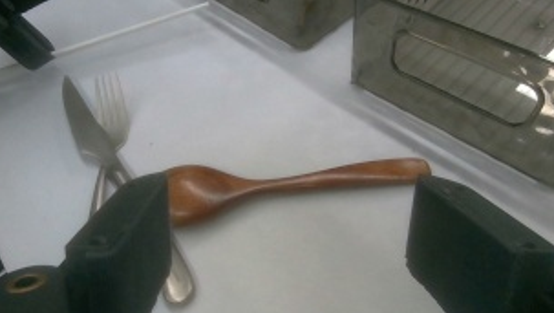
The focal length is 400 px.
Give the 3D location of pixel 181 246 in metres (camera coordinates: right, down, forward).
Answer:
(-0.057, 0.054, 0.235)

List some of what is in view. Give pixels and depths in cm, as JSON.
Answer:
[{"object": "brown wooden spoon", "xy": [277, 185], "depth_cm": 24.1}]

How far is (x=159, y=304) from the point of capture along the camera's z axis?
215mm

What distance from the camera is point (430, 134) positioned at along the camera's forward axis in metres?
0.264

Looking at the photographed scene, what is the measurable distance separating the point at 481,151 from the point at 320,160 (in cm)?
9.7

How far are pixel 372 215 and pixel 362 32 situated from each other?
11.5 centimetres

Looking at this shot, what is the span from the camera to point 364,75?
282mm

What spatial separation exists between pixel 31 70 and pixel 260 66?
0.199 metres

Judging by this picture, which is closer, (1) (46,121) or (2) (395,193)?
(2) (395,193)

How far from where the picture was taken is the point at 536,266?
0.068 metres

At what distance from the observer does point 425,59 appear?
30.2cm

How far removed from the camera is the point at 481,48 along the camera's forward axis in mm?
203

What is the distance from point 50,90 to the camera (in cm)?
33.4

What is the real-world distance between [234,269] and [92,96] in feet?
0.659

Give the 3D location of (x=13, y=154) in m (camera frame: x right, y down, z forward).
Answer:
(-0.204, -0.002, 0.295)

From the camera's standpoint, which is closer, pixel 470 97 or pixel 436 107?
pixel 436 107

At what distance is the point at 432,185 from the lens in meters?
0.092

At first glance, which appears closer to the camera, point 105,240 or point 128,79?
point 105,240
